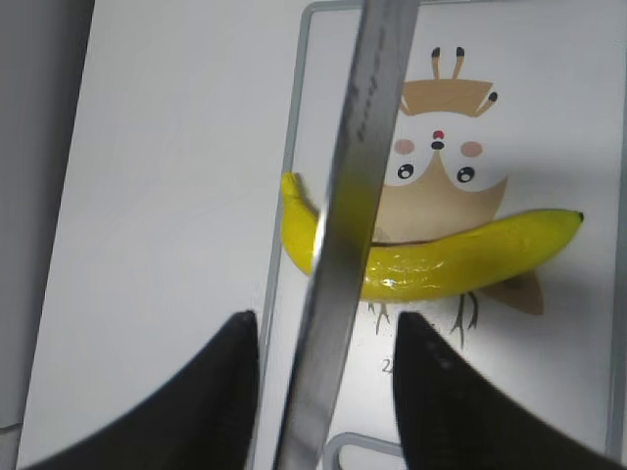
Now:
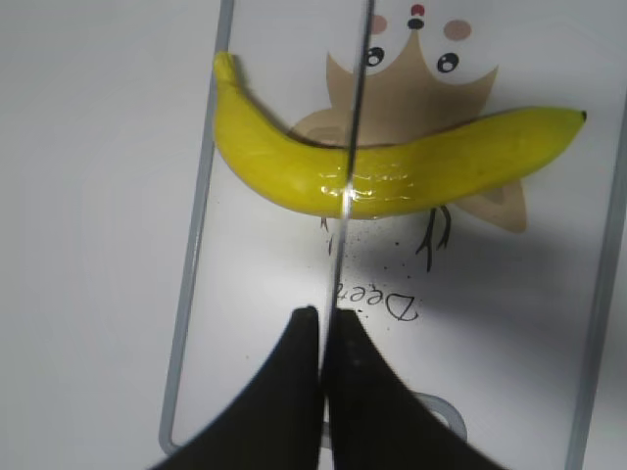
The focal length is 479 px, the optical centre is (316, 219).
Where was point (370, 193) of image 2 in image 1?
[404, 282]
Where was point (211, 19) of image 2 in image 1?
[278, 147]
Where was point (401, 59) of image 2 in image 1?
[427, 172]
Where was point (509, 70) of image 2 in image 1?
[518, 179]
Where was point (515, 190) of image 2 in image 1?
[532, 277]
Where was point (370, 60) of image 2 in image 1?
[403, 174]
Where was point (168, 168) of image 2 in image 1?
[245, 262]
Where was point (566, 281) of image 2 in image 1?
[584, 357]
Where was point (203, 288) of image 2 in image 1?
[272, 362]
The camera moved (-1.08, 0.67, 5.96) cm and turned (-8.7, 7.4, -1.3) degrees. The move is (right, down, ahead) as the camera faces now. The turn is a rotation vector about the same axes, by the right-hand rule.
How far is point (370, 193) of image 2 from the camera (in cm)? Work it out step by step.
Match in image 1: (404, 282)
Lens distortion: small
With the camera's turn undone = (404, 282) rotated by (8.7, -7.4, 1.3) degrees = (340, 210)
Disparity in x = 340 - 370 = -30 px
Pixels from centre = 340 - 316 = 24 px
Depth = (focal length · move right - pixels from centre · move ahead) / disparity = (479 · (-1.08) - 24 · 5.96) / (-30) = (-517.32 - 143.04) / (-30) = -660.36 / (-30) = 22.0 cm
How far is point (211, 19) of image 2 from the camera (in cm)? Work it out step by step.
Match in image 1: (278, 147)
Lens distortion: small
With the camera's turn undone = (278, 147) rotated by (8.7, -7.4, 1.3) degrees = (215, 66)
Disparity in y = 66 - 19 = 47 px
Pixels from centre = 66 - 219 = -153 px
Depth = (focal length · move down - pixels from centre · move ahead) / disparity = (479 · 0.67 - (-153) · 5.96) / 47 = (320.93 - (-911.88)) / 47 = 1232.81 / 47 = 26.2 cm
